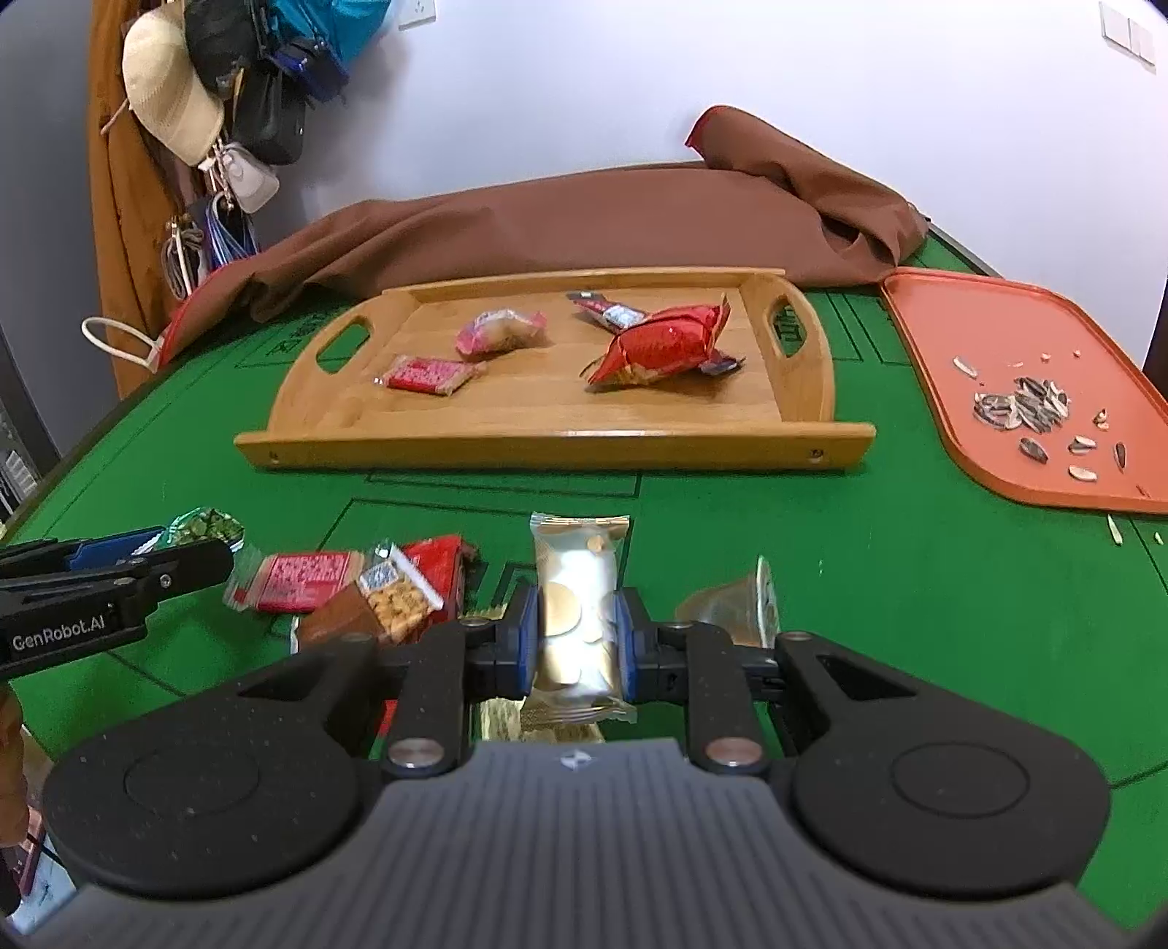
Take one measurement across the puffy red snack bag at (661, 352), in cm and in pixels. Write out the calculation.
Physical span ≈ 3.7 cm
Edges: (649, 316), (670, 375)
Span in pixels = √((670 − 649)² + (375 − 316)²) = 63 px
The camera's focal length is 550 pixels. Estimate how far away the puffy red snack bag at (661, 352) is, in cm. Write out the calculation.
Distance from the camera = focal length × physical span / span in pixels = 550 × 3.7 / 63 = 32.3 cm
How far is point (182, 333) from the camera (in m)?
0.502
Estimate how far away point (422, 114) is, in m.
0.894
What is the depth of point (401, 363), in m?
0.391
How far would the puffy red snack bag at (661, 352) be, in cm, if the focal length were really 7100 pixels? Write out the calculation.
Distance from the camera = focal length × physical span / span in pixels = 7100 × 3.7 / 63 = 417.0 cm
